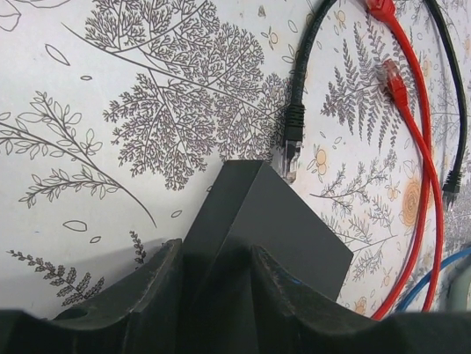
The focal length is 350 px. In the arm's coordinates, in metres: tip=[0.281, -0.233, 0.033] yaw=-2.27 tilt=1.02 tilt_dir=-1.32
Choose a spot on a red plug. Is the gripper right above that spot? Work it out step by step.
Red plug: at (395, 82)
Going straight down, the gripper lands at: (216, 252)
Error right in the image ≈ 0.187 m
Error up in the image ≈ 0.104 m
Image right, in the arm's axes = (cos(yaw), sin(yaw)) = (cos(-2.27), sin(-2.27)) = (-0.644, -0.765)
Image up, in the arm's axes = (-sin(yaw), cos(yaw)) = (0.765, -0.644)
Move = error right × image right + error up × image up = 0.187 × (-0.644, -0.765) + 0.104 × (0.765, -0.644) = (-0.041, -0.210) m
New position = tip + move = (0.281, -0.233) + (-0.041, -0.210) = (0.240, -0.443) m
Length of the move = √((-0.041)² + (-0.210)²) = 0.214 m
Lined up (within 0.02 m)? 0.214 ≥ 0.02, so no
